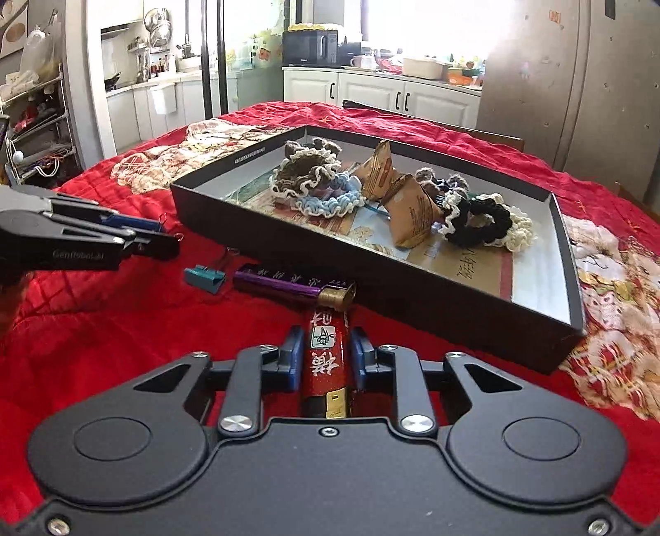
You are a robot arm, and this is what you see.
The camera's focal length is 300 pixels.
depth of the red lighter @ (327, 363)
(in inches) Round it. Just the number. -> 5
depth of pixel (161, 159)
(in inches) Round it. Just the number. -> 16
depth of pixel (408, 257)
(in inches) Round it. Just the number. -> 9
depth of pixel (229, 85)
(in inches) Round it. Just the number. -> 69
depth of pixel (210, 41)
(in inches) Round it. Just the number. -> 56
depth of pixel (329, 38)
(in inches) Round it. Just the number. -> 63
